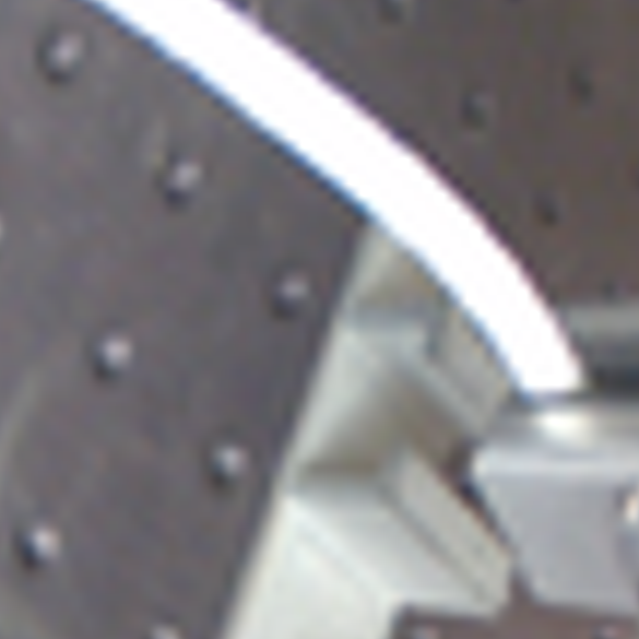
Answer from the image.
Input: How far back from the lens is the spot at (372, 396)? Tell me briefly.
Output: About 21.2 centimeters from the camera.
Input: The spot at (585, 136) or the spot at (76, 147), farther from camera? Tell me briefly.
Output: the spot at (585, 136)
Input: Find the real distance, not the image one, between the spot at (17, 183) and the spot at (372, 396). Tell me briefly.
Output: Just about 6.9 centimeters.
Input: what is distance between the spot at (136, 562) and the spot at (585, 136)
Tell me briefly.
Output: About 12.5 centimeters apart.
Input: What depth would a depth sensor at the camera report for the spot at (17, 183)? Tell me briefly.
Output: I'd estimate 17.5 centimeters.
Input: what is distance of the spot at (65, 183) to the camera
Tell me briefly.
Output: I'd say 18.0 centimeters.
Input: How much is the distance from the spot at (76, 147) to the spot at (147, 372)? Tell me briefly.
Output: approx 2.8 centimeters
